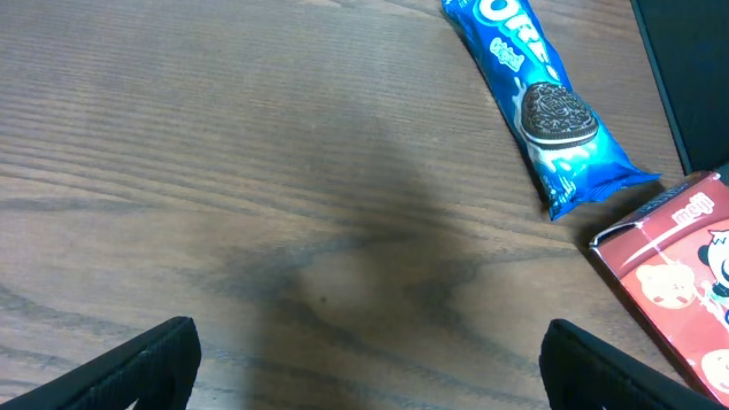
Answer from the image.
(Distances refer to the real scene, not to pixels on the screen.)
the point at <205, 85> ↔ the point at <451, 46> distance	18cm
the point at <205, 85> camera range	25cm
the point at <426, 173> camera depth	23cm
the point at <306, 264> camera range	20cm
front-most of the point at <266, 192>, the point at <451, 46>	the point at <266, 192>
